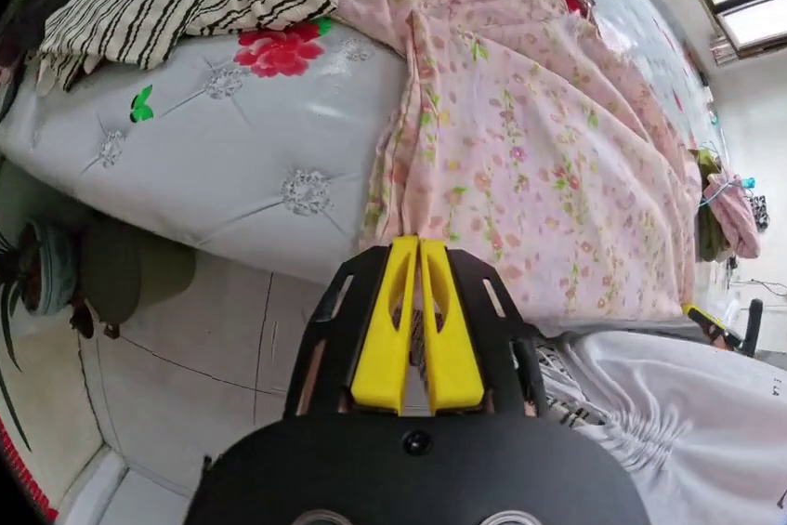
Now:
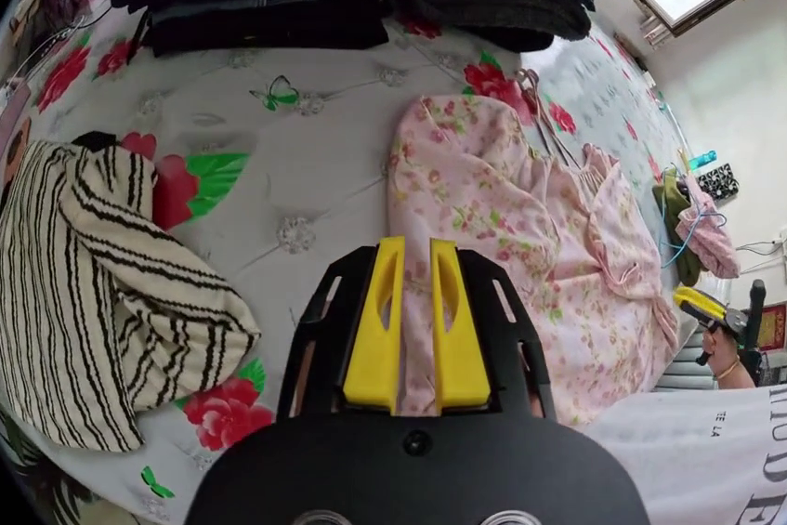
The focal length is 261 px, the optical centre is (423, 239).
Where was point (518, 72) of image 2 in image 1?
out of view
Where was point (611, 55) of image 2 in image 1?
[675, 50]
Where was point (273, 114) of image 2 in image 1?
out of view
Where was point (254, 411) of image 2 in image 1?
[306, 46]
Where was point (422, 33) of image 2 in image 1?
out of view
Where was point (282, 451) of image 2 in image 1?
on the gripper
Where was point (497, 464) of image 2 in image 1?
on the gripper
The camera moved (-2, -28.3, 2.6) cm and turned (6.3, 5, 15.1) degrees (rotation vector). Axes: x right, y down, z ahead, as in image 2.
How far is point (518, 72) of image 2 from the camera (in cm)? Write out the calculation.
Same point in image 1: out of view, so can't triangulate
Estimated depth: about 46.4 cm
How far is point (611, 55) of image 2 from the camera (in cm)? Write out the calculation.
Same point in image 1: (675, 50)
Lens distortion: too large to triangulate
Estimated depth: about 104.3 cm
